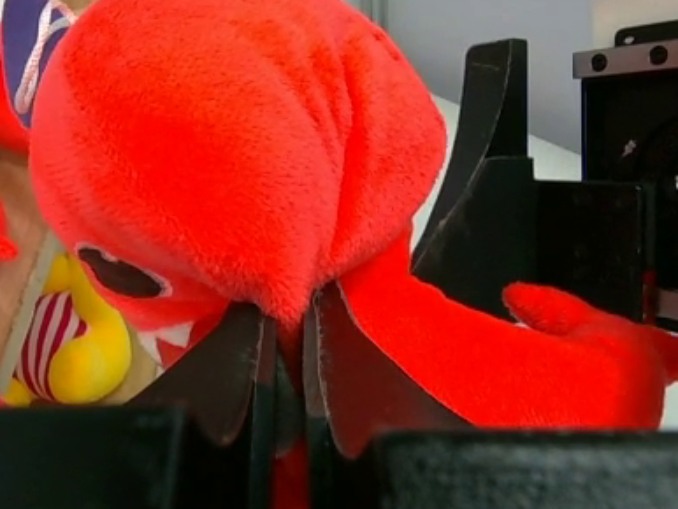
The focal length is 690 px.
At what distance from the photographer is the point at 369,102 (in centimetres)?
13.4

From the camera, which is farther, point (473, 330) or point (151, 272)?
point (473, 330)

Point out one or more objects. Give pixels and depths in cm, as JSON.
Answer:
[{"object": "held shark", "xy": [225, 146], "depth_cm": 11.6}]

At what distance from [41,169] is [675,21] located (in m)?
0.19

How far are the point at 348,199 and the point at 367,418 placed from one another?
62mm

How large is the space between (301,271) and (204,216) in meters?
0.02

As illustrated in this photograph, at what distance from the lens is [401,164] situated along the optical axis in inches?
5.41

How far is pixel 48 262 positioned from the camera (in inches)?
13.92

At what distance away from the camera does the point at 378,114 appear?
0.14 meters

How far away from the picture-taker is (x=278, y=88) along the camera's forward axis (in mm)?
122

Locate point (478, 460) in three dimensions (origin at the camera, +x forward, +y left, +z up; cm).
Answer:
(3.3, -0.6, -1.0)

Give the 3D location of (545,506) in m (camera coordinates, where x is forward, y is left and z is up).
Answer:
(0.032, -0.009, -0.011)

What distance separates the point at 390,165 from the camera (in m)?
0.14

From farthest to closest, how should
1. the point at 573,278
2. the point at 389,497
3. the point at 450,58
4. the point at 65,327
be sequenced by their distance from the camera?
1. the point at 450,58
2. the point at 65,327
3. the point at 573,278
4. the point at 389,497

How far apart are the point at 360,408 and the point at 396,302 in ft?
0.22

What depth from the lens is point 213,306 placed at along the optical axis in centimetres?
12.5

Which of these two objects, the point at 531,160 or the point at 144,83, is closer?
the point at 144,83

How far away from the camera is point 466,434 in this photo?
3.4 centimetres
